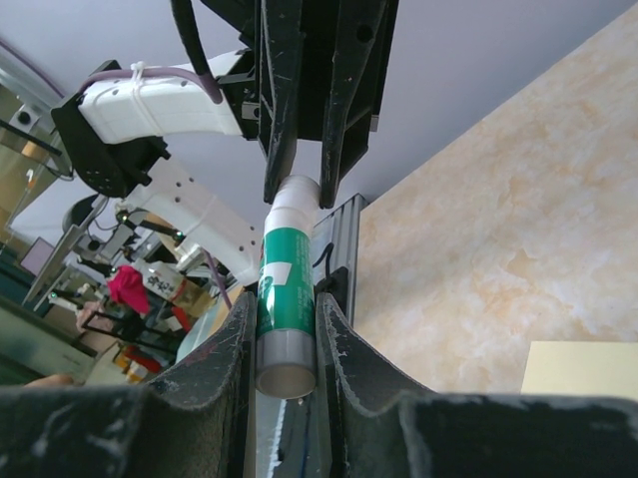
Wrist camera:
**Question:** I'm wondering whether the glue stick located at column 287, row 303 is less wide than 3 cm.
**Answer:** Yep

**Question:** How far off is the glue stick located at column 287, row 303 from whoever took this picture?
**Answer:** The glue stick located at column 287, row 303 sits about 13.4 cm away.

